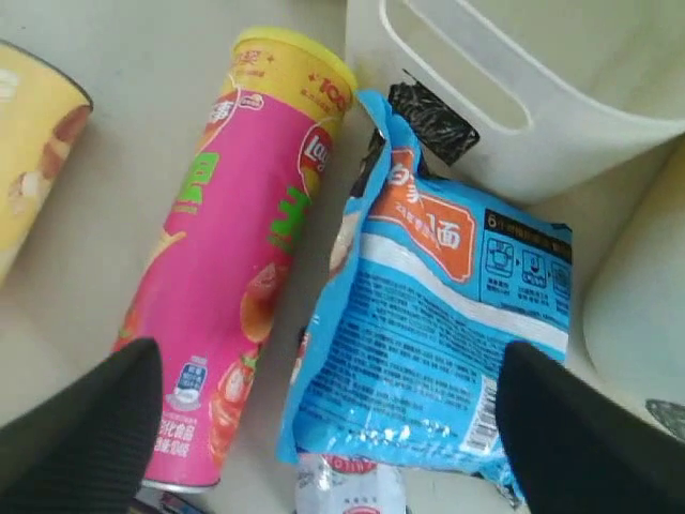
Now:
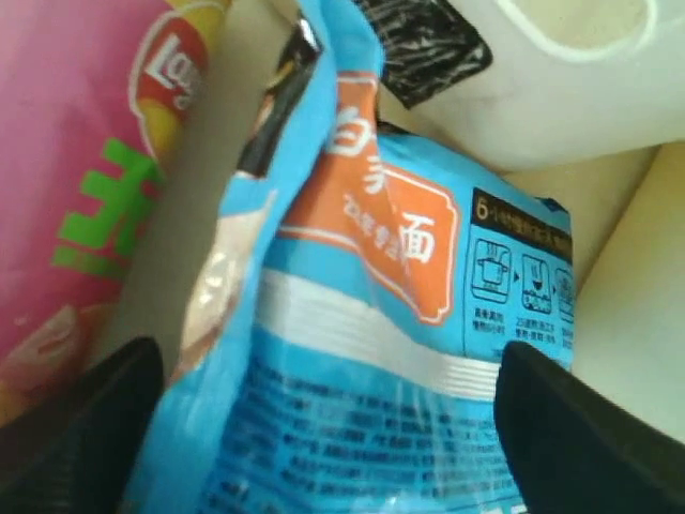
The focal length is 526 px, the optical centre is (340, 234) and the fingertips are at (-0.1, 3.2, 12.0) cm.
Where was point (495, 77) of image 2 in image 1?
[483, 145]
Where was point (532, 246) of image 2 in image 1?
[531, 246]
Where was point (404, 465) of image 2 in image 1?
[428, 323]
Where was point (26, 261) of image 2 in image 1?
[257, 240]
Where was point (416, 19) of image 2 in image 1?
[440, 118]
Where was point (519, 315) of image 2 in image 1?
[520, 285]
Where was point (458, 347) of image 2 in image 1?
[476, 296]
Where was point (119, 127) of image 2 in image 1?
[293, 181]
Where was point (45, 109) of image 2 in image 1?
[261, 174]
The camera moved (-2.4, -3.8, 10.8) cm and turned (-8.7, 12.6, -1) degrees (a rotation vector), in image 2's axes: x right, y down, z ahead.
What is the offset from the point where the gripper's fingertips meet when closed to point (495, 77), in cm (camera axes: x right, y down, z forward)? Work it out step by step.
Match in image 1: (483, 145)
Lens distortion: small
With the camera's turn undone = (483, 145) rotated by (8.7, -12.6, 1) degrees = (369, 66)
Shift in x = 369 − 495 = -126 px
Pixels from centre = 369 − 340 = 29 px
Depth = (focal length × move right − pixels from centre × move ahead) / shift = (526 × (-2.4) − 29 × 10.8) / (-126) = (-1262.4 − 313.2) / (-126) = -1575.6 / (-126) = 12.5 cm
Right of the camera = (x − centre x) × depth / focal length = (495 − 340) × 12.5 / 526 = 3.7 cm
Down from the camera = (y − centre y) × depth / focal length = (77 − 234) × 12.5 / 526 = -3.7 cm
Offset = (right, down, depth) − fingertips = (3.7, -3.7, 12.5) − (-0.1, 3.2, 12.0) = (3.8, -6.9, 0.5) cm
Would closing now pinch that exact spot? no
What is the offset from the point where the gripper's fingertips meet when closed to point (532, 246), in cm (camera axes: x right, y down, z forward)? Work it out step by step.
Match in image 1: (531, 246)
Lens distortion: small
With the camera's turn undone = (531, 246) rotated by (8.7, -12.6, 1) degrees = (409, 169)
Shift in x = 409 − 532 = -123 px
Pixels from centre = 409 − 340 = 69 px
Depth = (focal length × move right − pixels from centre × move ahead) / shift = (526 × (-2.4) − 69 × 10.8) / (-123) = (-1262.4 − 745.2) / (-123) = -2007.6 / (-123) = 16.3 cm
Right of the camera = (x − centre x) × depth / focal length = (532 − 340) × 16.3 / 526 = 5.9 cm
Down from the camera = (y − centre y) × depth / focal length = (246 − 234) × 16.3 / 526 = 0.4 cm
Offset = (right, down, depth) − fingertips = (5.9, 0.4, 16.3) − (-0.1, 3.2, 12.0) = (6.0, -2.8, 4.3) cm
Would closing now pinch that exact spot? no
